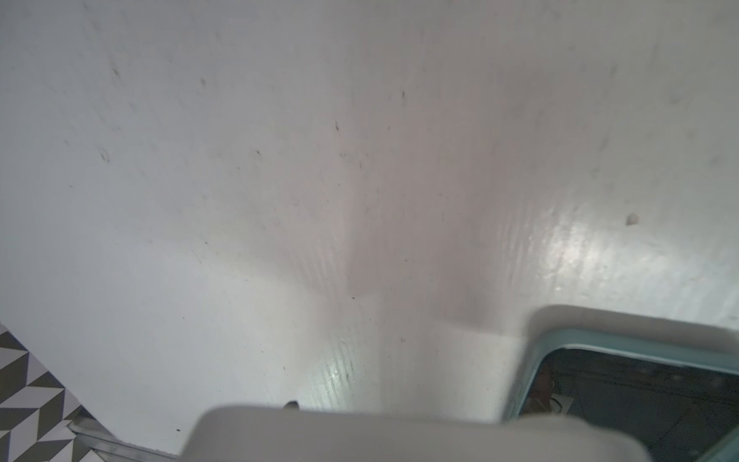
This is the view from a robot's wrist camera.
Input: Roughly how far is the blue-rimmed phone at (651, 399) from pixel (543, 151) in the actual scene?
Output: 10.0 cm
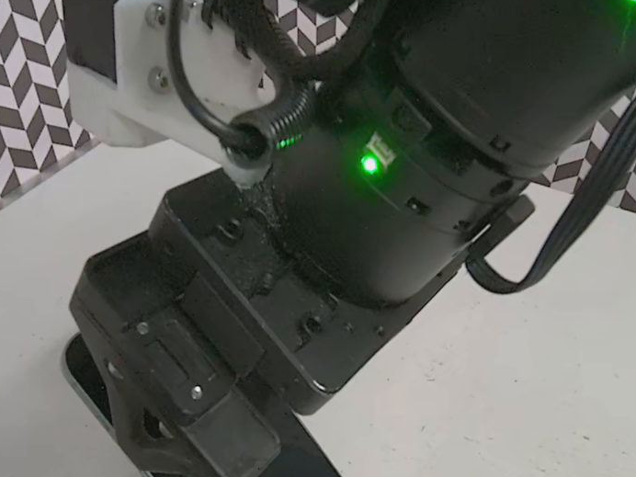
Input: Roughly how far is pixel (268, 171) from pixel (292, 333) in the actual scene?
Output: 4.3 cm
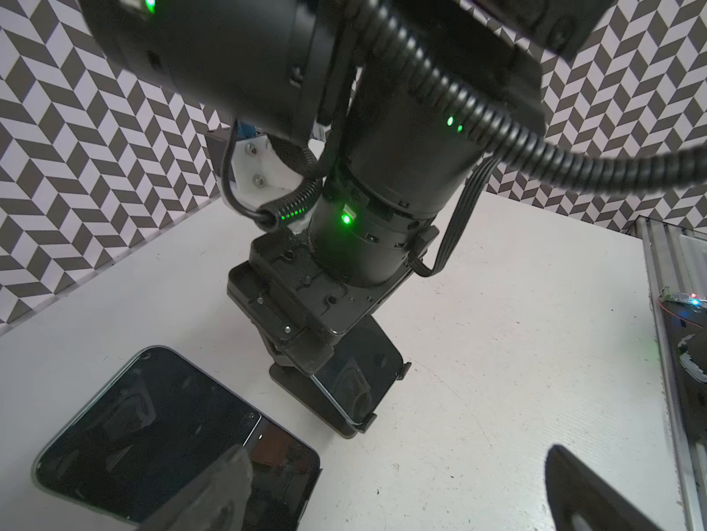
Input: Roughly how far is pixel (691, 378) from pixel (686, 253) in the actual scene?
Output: 24.8 cm
